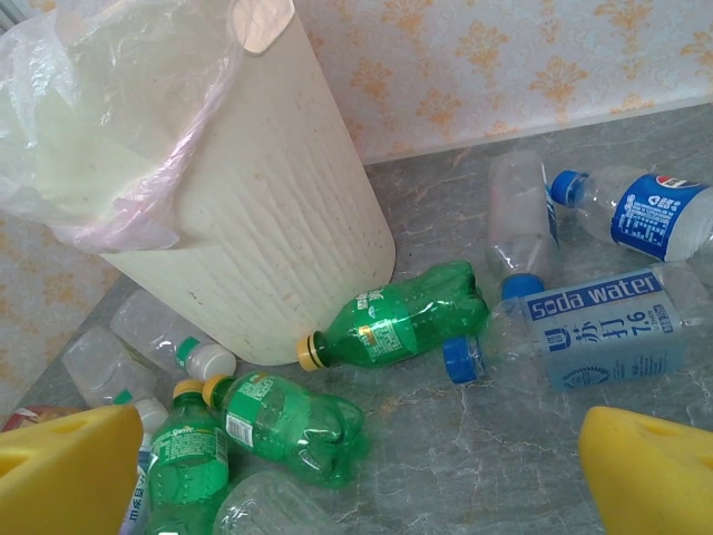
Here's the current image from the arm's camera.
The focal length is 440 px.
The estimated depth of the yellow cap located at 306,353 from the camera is 36.5cm.
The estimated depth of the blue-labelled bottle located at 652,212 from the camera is 30.1cm.
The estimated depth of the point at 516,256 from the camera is 33.2cm.
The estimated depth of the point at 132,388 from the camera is 43.5cm.
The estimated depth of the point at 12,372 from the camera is 64.1cm.
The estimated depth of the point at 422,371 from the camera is 35.5cm.
